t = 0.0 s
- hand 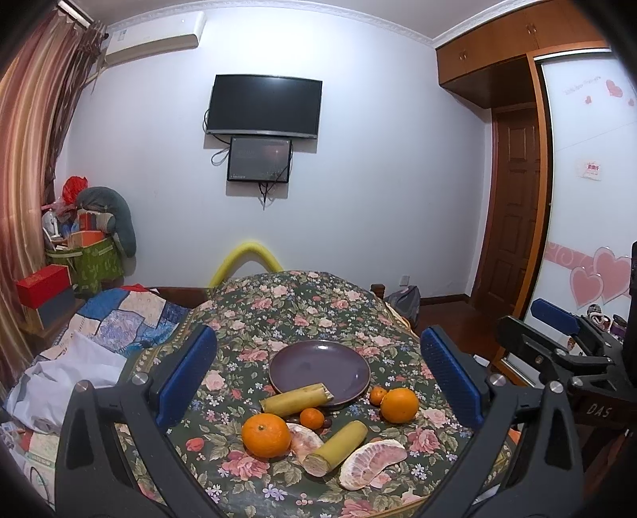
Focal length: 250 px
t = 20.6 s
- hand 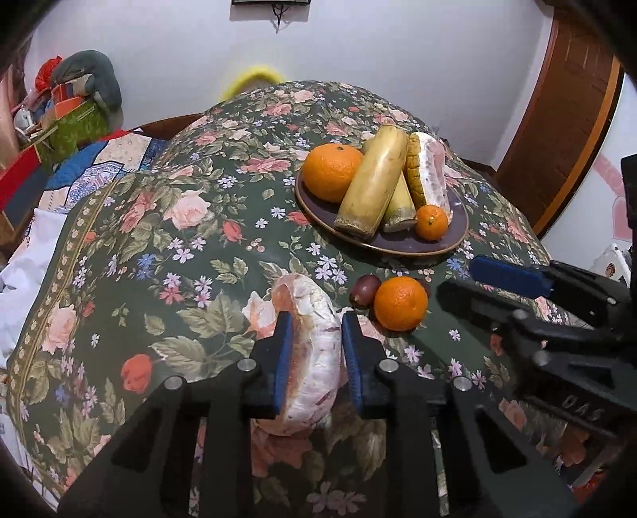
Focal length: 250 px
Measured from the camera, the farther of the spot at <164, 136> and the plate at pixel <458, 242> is the spot at <164, 136>.
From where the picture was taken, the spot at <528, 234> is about 12.6 in away.
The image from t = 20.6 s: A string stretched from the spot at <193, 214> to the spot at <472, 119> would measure 83.6 in.
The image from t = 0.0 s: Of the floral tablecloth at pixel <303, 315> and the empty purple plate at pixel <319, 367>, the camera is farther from the floral tablecloth.
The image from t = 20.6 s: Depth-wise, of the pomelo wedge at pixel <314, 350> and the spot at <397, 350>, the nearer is the pomelo wedge at pixel <314, 350>.
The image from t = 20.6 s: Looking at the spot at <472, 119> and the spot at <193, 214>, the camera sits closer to the spot at <193, 214>.
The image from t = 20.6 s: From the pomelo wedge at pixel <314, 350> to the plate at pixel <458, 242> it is 6.9 in.
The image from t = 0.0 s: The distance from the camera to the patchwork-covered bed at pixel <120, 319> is 28.0 in.
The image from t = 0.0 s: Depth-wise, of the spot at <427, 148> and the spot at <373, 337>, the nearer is the spot at <373, 337>.
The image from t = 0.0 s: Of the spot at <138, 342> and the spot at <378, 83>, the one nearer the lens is the spot at <138, 342>.
